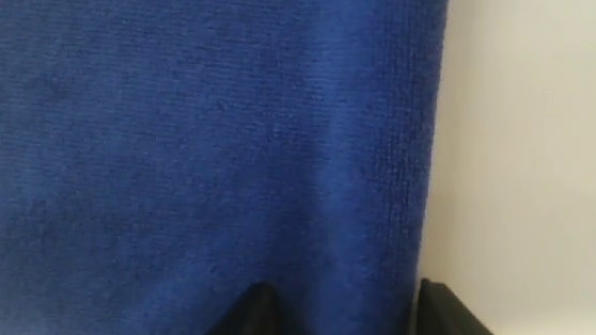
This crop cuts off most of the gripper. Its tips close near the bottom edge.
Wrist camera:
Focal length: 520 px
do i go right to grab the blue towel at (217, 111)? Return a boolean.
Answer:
false
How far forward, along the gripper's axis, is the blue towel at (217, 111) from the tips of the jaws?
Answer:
Looks like 1.3 cm.
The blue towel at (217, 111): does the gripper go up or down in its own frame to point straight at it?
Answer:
It's up in the gripper's frame.
